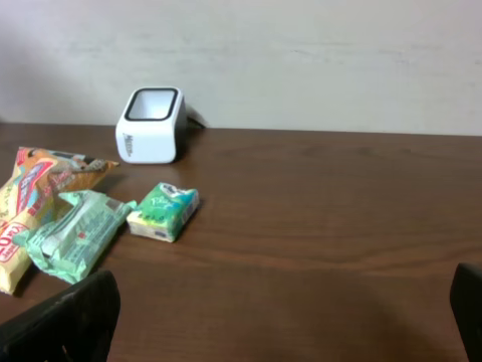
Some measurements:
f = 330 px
Which way is the green packet at (64, 245), left or right of the gripper jaws?
Answer:
Left.
What is the distance between the camera and the green packet at (64, 245)?
Answer:
Approx. 300 mm.
